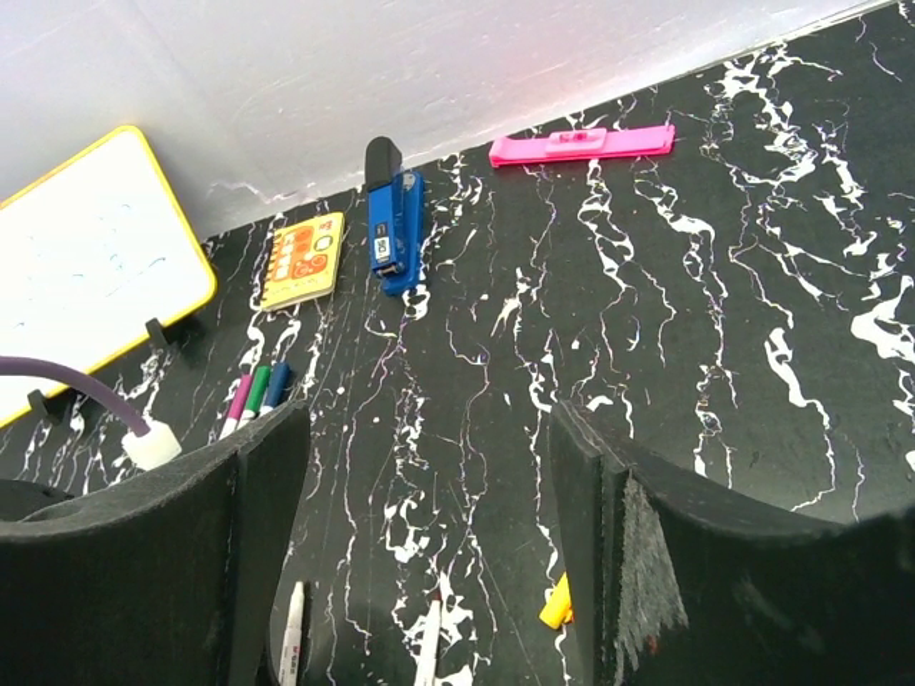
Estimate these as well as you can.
- In a re-render with exponential distance fog, which would show stronger contrast, the yellow cap at (558, 610) or the green pen at (262, 375)?
= the yellow cap
- If y counts upward from the bottom of the image, does max(y of the yellow cap at (558, 610), y of the green pen at (262, 375)) equal the y of the yellow cap at (558, 610)?
= no
- What sign is the green pen at (262, 375)'s horizontal offset from centre if rightward counts as positive, negative or positive?
= negative
- Suppose a haze effect is added that grows stronger toward the top of the picture; which of the yellow cap at (558, 610) or the green pen at (262, 375) looks hazier?
= the green pen
- When shrinking the frame from the right edge only, which survives the crop longest, the yellow cap at (558, 610) or the green pen at (262, 375)?
= the green pen
